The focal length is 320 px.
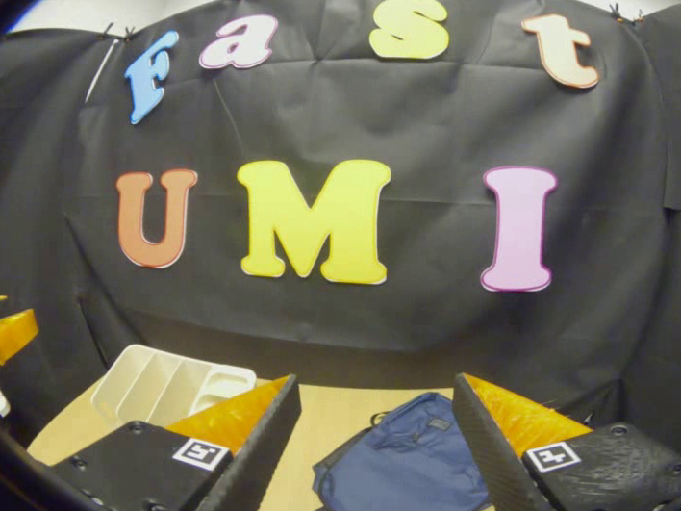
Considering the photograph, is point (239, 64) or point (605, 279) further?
point (239, 64)

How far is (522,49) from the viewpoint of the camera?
1.560 feet

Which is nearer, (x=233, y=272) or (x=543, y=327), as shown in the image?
(x=543, y=327)

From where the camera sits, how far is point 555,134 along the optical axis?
0.50 m

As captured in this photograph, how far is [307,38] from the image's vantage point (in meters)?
0.63

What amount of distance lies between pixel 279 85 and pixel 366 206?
0.43 m

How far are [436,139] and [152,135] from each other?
30.14 inches

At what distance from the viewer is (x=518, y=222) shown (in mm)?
558

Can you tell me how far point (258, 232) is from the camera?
0.72 m

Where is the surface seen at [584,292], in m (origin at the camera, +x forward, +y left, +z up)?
(0.527, -0.535, -0.098)

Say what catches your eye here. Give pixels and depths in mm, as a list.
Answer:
- schoolbag (404,472): 417 mm
- rack (173,385): 536 mm

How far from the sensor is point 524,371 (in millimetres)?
610

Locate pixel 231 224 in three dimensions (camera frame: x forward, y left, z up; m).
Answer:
(0.732, 0.273, 0.084)

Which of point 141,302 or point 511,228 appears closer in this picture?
point 511,228

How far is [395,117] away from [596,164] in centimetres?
47.1

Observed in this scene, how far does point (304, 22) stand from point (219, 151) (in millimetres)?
476

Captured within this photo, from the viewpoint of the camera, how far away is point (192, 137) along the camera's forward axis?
713 mm

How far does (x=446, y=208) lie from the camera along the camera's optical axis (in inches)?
24.05
